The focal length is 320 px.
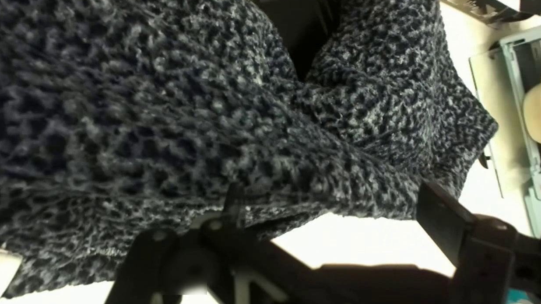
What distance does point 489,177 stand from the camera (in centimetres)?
61.0

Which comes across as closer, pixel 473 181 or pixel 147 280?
pixel 147 280

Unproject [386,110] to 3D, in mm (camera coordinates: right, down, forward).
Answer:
(100, -36, 280)

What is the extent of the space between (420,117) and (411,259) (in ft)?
0.969

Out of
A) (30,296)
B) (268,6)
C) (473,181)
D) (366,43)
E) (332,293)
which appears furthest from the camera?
(473,181)

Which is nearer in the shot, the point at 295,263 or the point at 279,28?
the point at 295,263

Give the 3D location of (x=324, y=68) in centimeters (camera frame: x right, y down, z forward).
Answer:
(5.2, -8.1, 31.1)

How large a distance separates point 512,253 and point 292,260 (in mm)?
64

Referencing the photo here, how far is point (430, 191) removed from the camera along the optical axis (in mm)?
146

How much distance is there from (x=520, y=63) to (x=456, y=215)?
639mm

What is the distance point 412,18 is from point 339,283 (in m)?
0.315

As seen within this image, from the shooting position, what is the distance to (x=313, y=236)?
1.359 ft

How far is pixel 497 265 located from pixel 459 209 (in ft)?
0.144

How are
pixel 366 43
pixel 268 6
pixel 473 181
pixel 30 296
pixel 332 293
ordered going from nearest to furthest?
pixel 332 293 < pixel 30 296 < pixel 366 43 < pixel 268 6 < pixel 473 181

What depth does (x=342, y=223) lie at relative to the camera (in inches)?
17.24

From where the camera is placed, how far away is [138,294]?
83mm

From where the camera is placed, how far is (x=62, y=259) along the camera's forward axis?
0.239 m

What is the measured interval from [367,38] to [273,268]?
0.290 metres

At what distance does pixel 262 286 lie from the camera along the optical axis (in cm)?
8.7

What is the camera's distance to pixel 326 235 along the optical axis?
0.425m

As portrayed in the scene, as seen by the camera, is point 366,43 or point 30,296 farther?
point 366,43

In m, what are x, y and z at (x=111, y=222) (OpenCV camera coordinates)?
(-0.124, 0.055, 0.249)

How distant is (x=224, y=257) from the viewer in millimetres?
101
